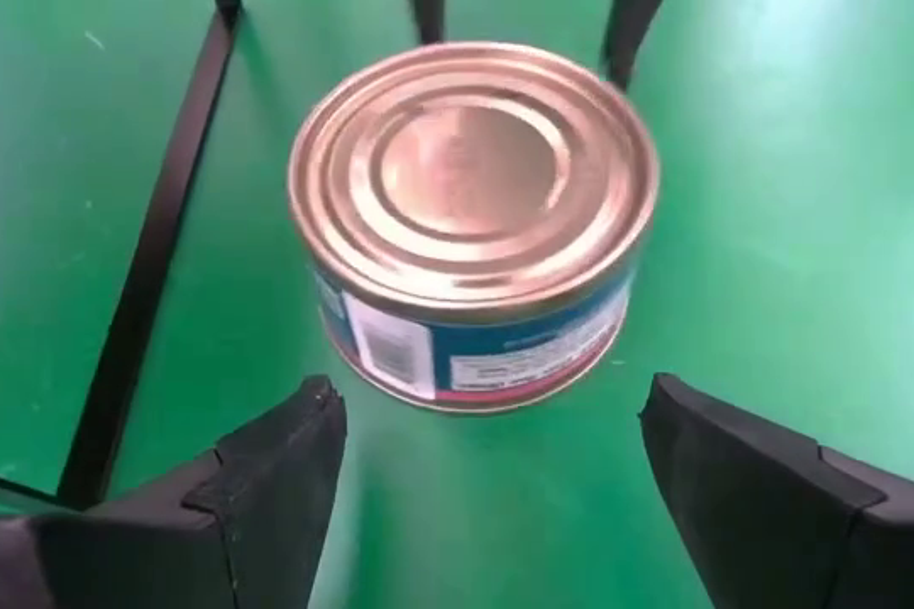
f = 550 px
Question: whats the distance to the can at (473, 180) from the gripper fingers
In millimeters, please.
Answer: 48 millimeters.

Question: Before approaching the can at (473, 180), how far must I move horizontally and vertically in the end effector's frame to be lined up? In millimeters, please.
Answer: Left: 4 millimeters and up: 41 millimeters.

